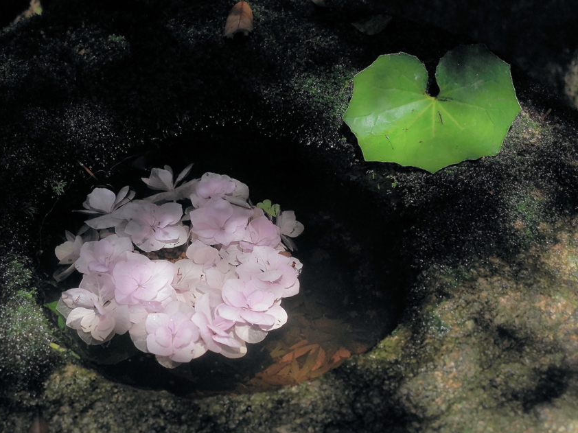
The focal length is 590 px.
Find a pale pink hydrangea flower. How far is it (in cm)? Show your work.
Position in the image: (95, 310)
Edge pixels: (77, 288), (113, 335)
Apparent span = √((113 - 77)² + (335 - 288)²) = 59 px
True span ≈ 3.8 cm
Depth = focal length × true span / apparent span = 590 × 3.8 / 59 = 38.0 cm
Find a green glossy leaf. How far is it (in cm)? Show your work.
Position in the image: (428, 117)
Edge pixels: (344, 120), (515, 97)
Apparent span = √((515 - 344)² + (120 - 97)²) = 173 px
True span ≈ 12.7 cm
Depth = focal length × true span / apparent span = 590 × 12.7 / 173 = 43.3 cm
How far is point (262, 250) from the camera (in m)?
0.393
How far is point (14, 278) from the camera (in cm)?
38.8
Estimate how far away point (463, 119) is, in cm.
42.5
